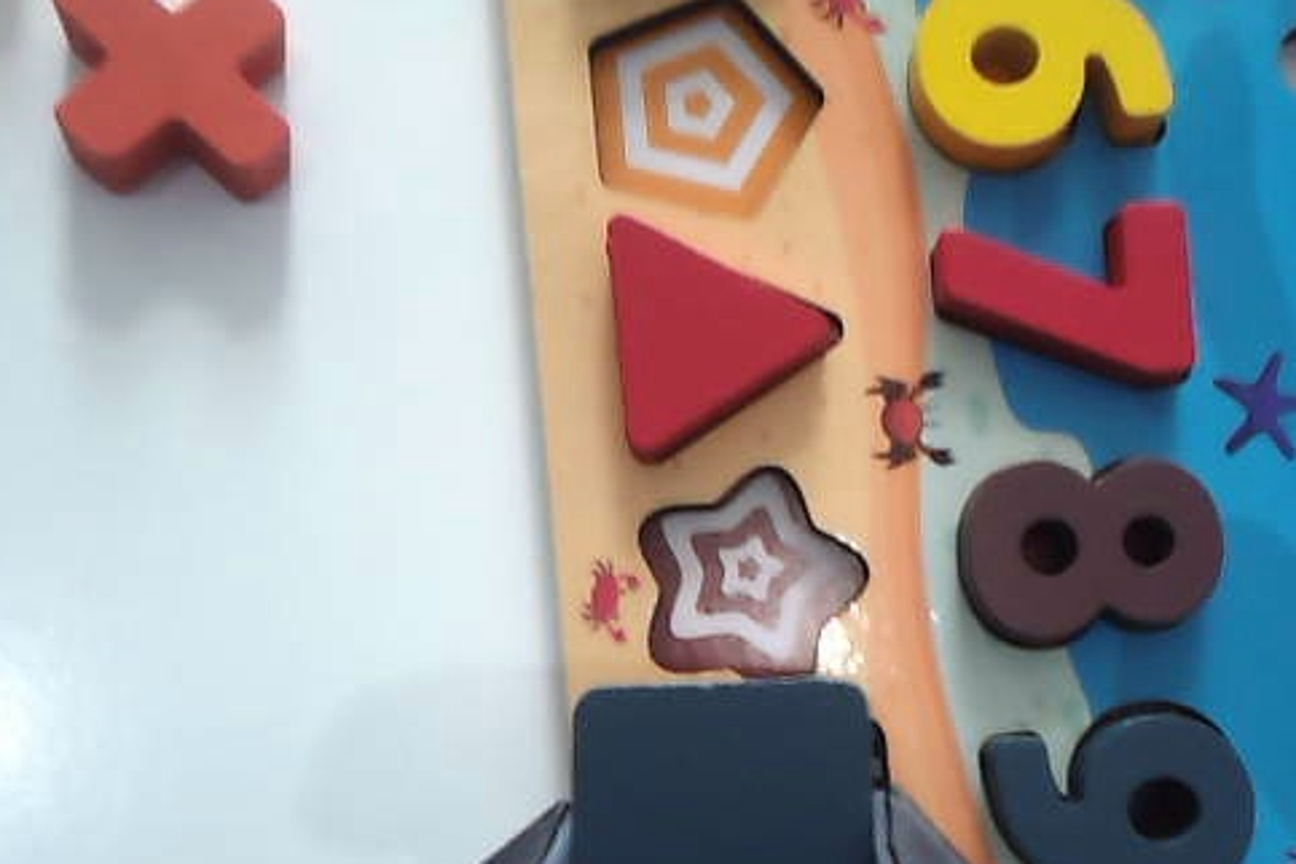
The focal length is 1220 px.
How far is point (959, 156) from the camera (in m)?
0.170
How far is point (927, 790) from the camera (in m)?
0.167
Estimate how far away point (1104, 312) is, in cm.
16.5
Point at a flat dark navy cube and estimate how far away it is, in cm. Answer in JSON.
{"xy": [723, 835], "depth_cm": 11.2}
